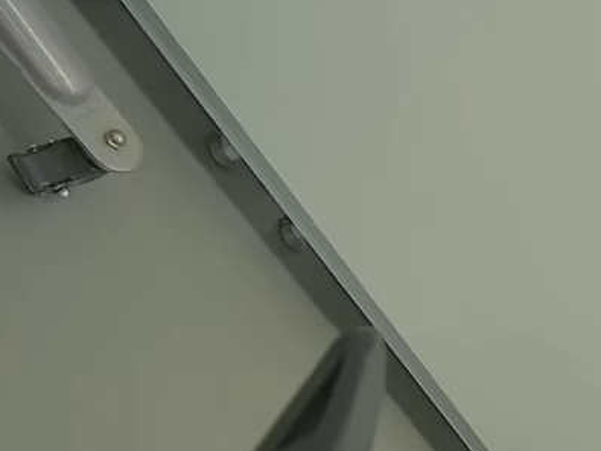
(1) distance from camera to the surface at (356, 5)? Tell me briefly.
Solution: From where the picture was taken, the surface at (356, 5) is about 58.6 cm away.
(2) distance from camera to the surface at (534, 241)? Tell me briefly.
Solution: From where the picture was taken, the surface at (534, 241) is about 62.8 cm away.
(3) distance from camera to the surface at (110, 422)? Tell me briefly.
Solution: From where the picture was taken, the surface at (110, 422) is about 58.8 cm away.
